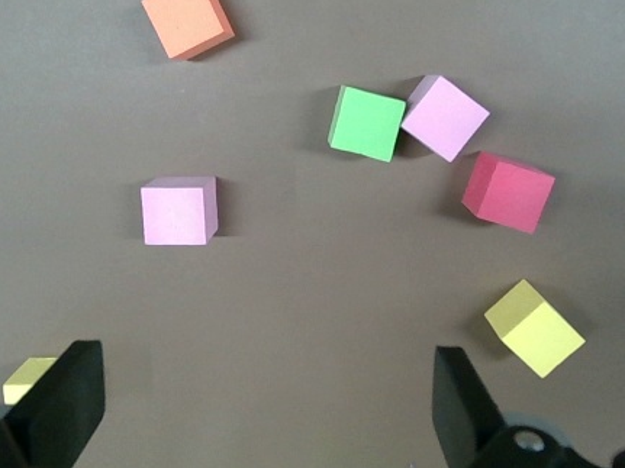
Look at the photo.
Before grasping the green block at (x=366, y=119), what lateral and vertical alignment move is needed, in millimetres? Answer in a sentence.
Adjust 68 mm right and 70 mm up.
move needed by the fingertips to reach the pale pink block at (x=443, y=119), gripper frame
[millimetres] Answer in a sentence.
I'd say 141 mm right, 70 mm up and 377 mm forward.
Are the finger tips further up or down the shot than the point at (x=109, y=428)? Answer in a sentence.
The finger tips are further up in the shot.
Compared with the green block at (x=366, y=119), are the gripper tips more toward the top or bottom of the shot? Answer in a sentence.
The gripper tips are closer to the bottom edge than the green block at (x=366, y=119).
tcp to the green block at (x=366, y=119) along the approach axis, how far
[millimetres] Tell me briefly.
Approx. 382 mm.
